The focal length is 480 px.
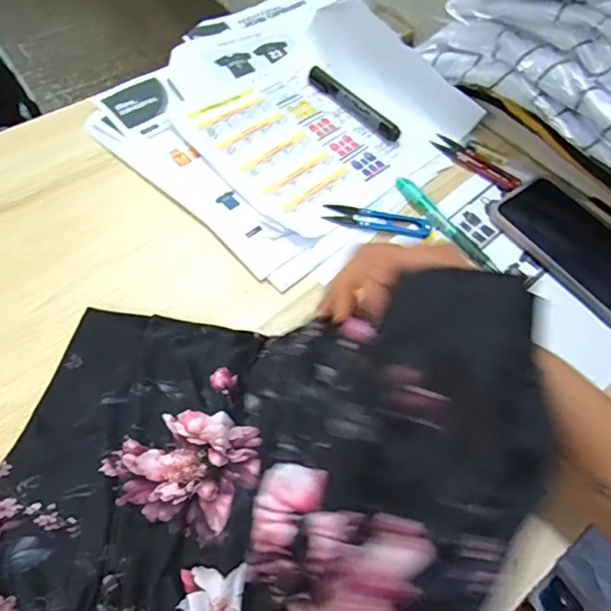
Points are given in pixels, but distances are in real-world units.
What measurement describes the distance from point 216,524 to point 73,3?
235.7cm

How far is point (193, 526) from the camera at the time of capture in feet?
0.986

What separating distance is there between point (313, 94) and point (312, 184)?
0.428 feet

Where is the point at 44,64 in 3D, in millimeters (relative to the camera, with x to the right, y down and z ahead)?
(-983, -908, 1795)

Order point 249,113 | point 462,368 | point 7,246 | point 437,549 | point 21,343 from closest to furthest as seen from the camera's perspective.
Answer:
point 437,549 → point 462,368 → point 21,343 → point 7,246 → point 249,113

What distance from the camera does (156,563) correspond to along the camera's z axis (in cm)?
29.3

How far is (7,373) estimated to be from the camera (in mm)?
367

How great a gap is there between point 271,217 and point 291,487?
9.93 inches

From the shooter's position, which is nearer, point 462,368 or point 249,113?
point 462,368

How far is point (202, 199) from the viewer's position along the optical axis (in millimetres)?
453

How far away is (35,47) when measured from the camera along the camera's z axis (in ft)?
6.076

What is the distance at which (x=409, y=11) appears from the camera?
129.8cm

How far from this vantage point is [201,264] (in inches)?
16.67

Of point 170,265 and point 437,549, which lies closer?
point 437,549

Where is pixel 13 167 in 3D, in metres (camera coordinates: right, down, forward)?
(-0.281, -0.132, 0.459)

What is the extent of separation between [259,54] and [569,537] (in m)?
0.562

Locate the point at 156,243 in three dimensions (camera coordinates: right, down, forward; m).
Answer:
(-0.134, -0.056, 0.432)

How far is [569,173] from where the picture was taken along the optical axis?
47.1cm

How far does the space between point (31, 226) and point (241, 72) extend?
0.927 feet

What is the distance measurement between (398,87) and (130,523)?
486 millimetres

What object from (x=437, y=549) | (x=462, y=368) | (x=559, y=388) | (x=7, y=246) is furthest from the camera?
(x=7, y=246)

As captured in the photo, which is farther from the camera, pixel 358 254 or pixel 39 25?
pixel 39 25

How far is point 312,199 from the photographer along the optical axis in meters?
0.463
